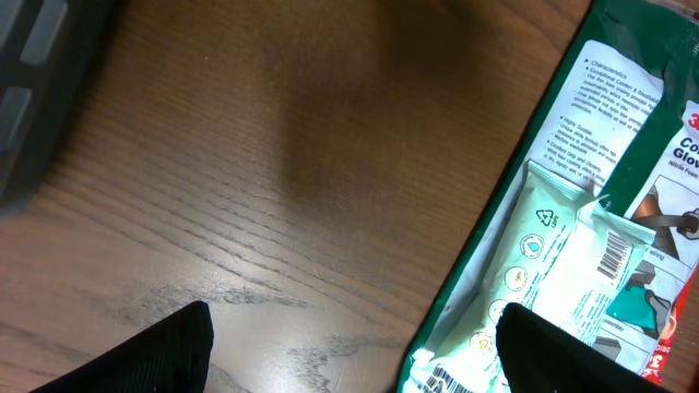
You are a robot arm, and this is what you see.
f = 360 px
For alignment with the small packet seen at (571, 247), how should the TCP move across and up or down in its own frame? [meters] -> right 0.117 meters and down 0.034 meters
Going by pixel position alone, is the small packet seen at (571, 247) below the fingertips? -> no
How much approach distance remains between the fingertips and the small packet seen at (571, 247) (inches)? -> 3.4 inches
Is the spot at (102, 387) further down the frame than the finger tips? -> yes
